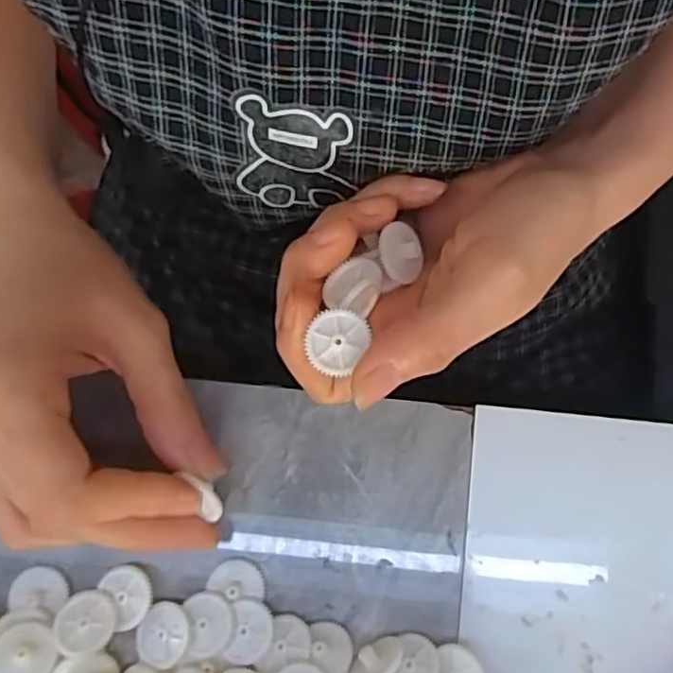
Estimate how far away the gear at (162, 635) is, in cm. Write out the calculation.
Opposite edges: (163, 600), (163, 670)
Physical span ≈ 2.5 cm
Apparent span = 670 − 600 = 70 px
Focal length ≈ 670 px
Distance from the camera = focal length × physical span / apparent span = 670 × 2.5 / 70 = 23.9 cm
